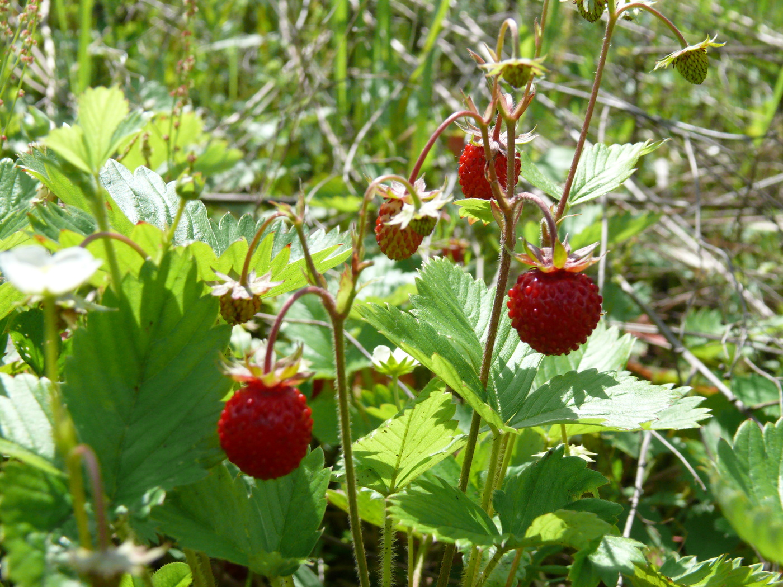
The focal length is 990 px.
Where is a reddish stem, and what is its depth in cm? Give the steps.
Position in the image: (95, 491)
Edge pixels: (85, 444), (107, 549)
Span in pixels = sqrt((107 - 85)**2 + (549 - 444)**2) = 107 px
Physical span ~ 1.2 cm
Depth = focal length * physical span / span in pixels = 990 * 1.2 / 107 = 11.1 cm
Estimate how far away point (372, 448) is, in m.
0.16
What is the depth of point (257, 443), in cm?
12.9
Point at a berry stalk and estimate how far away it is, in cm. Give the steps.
Position in the image: (589, 112)
Edge pixels: (559, 218), (612, 2)
Span in pixels = sqrt((612 - 559)**2 + (218 - 2)**2) = 222 px
Physical span ~ 3.7 cm
Depth = focal length * physical span / span in pixels = 990 * 3.7 / 222 = 16.5 cm
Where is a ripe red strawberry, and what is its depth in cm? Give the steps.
Position in the image: (265, 429)
Edge pixels: (259, 478), (272, 386)
Span in pixels = sqrt((272 - 259)**2 + (478 - 386)**2) = 93 px
Physical span ~ 1.2 cm
Depth = focal length * physical span / span in pixels = 990 * 1.2 / 93 = 12.8 cm
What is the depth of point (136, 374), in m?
0.14
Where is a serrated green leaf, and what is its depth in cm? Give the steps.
Position in the image: (150, 379)
Edge pixels: (128, 504), (170, 252)
Span in pixels = sqrt((170 - 128)**2 + (504 - 252)**2) = 255 px
Physical span ~ 3.5 cm
Depth = focal length * physical span / span in pixels = 990 * 3.5 / 255 = 13.6 cm
